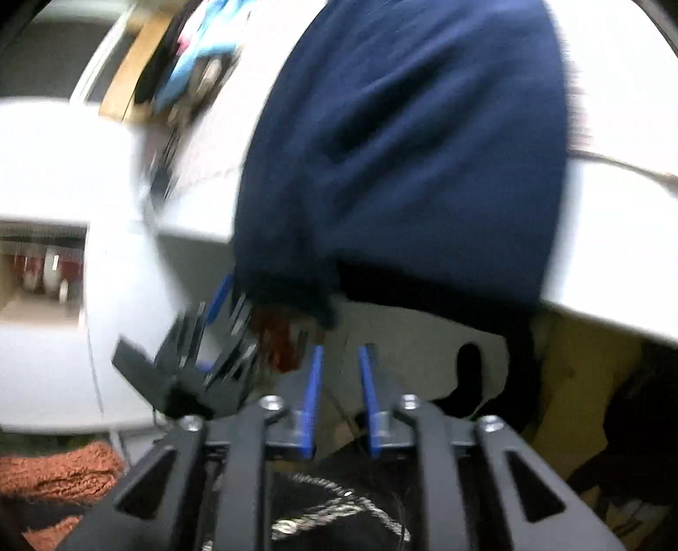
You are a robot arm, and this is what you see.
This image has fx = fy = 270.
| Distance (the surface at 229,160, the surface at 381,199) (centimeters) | 21.2 |
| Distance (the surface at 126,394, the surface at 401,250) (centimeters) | 92.6 |
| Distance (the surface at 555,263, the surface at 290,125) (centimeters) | 19.7 |
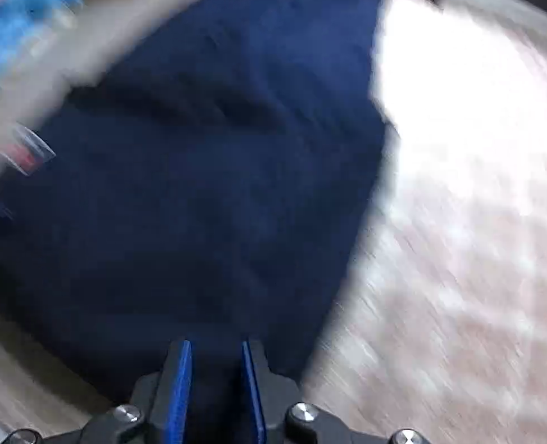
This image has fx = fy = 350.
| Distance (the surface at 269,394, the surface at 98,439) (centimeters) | 4.3 |
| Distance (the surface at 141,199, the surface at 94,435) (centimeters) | 12.5 |
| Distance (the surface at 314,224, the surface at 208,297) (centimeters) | 5.7 |
